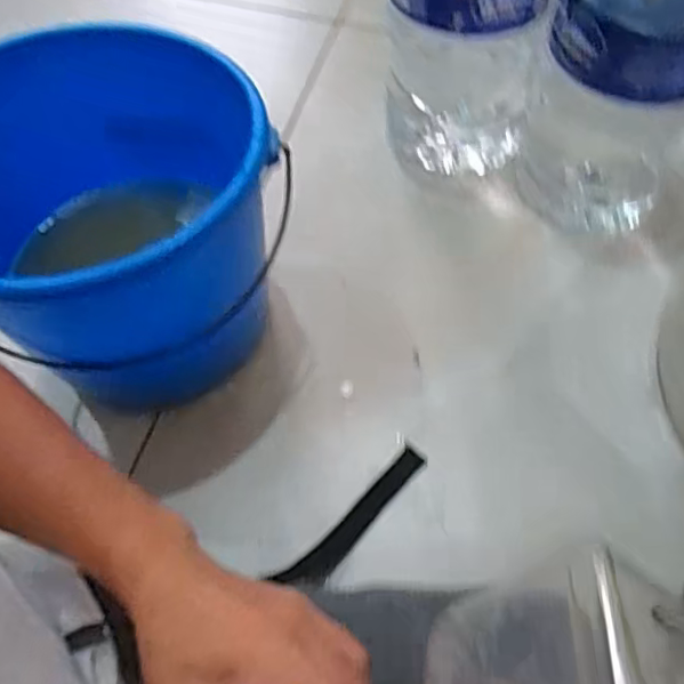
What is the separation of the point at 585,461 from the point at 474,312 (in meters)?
0.182

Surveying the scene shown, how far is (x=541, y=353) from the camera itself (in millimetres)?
662

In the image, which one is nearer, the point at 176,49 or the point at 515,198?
the point at 176,49

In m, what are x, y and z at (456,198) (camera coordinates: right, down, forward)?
(0.136, -0.171, 0.760)

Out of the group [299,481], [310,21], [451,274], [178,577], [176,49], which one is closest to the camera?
[178,577]

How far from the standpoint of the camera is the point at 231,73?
0.524 metres

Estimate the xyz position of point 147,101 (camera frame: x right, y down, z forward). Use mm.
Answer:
(-164, -209, 575)

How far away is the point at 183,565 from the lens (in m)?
0.342

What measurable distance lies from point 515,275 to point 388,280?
0.450 ft

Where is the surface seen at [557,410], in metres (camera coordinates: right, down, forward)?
(0.210, 0.064, 0.633)

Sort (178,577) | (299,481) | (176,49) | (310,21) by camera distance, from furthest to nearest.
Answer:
1. (310,21)
2. (299,481)
3. (176,49)
4. (178,577)

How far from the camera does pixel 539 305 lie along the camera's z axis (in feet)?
2.246

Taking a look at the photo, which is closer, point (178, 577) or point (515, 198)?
point (178, 577)

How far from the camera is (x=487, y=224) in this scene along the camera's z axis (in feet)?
2.414

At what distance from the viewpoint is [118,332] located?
1.792ft

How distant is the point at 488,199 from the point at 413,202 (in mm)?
87

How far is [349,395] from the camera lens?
0.652 meters

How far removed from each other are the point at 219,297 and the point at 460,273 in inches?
11.17

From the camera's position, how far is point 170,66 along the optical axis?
54.3 centimetres

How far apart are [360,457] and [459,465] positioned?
0.092m

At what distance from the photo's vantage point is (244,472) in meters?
0.629

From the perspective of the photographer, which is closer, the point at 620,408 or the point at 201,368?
the point at 201,368

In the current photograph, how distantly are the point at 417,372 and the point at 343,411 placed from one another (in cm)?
8.1
